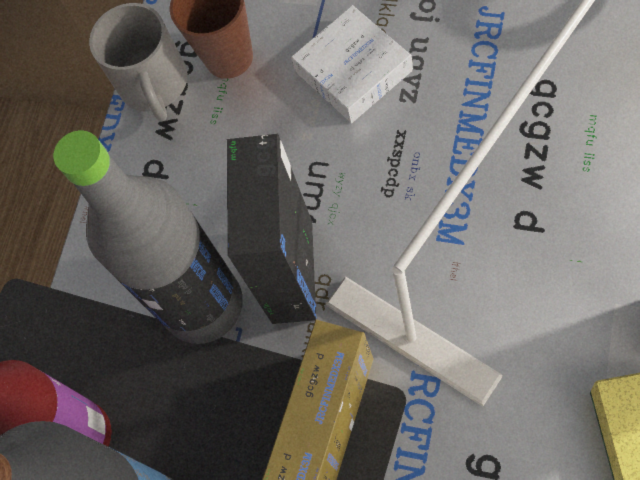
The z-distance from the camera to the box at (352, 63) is 90.8 centimeters.
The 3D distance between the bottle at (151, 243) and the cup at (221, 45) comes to 28.5 centimeters.
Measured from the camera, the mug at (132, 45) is 96.3 centimeters away.
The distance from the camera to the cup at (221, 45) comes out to 88.9 centimeters.
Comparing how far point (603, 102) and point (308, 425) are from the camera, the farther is point (603, 102).
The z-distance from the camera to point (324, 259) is 86.9 centimeters.
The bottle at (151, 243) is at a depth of 67.1 centimeters.
